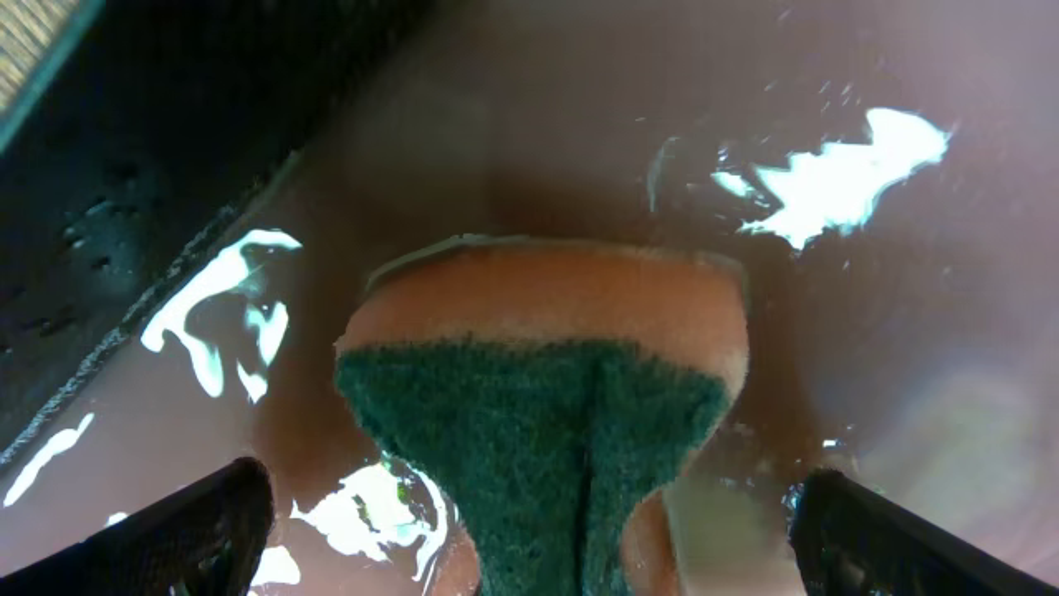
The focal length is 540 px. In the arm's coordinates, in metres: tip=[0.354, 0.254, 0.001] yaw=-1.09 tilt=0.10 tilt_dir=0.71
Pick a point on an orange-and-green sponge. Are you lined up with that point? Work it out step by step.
Orange-and-green sponge: pixel (546, 398)
Where the gripper would land: (526, 489)
Gap right in the image ≈ 0.004 m
Gap up in the image ≈ 0.026 m
Image right, in the arm's axes = (cos(yaw), sin(yaw)) = (cos(-1.09), sin(-1.09)) = (0.462, -0.887)
Image up, in the arm's axes = (-sin(yaw), cos(yaw)) = (0.887, 0.462)
Move = gap right · image right + gap up · image up = 0.004 · (0.462, -0.887) + 0.026 · (0.887, 0.462) = (0.025, 0.008) m
Target = tip + move = (0.354, 0.254) + (0.025, 0.008) = (0.379, 0.262) m
Length of the move = √(0.025² + 0.008²) = 0.026 m
Lined up (within 0.02 m)? 0.026 ≥ 0.02, so no
